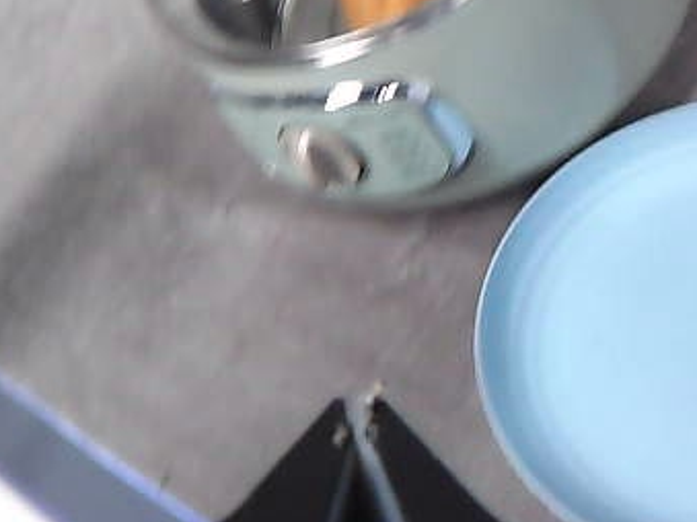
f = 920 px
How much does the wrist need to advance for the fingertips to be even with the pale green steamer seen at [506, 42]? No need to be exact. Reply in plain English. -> The gripper's remaining advance to be level with the pale green steamer seen at [506, 42] is 25cm.
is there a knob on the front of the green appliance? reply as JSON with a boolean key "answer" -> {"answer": true}
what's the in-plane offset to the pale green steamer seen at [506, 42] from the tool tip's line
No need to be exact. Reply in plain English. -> Before approaching the pale green steamer seen at [506, 42], the arm must first move 6cm right and 1cm up.
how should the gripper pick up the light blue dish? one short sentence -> Pinch it by the rim and keep it level as you lift.
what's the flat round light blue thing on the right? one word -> plate
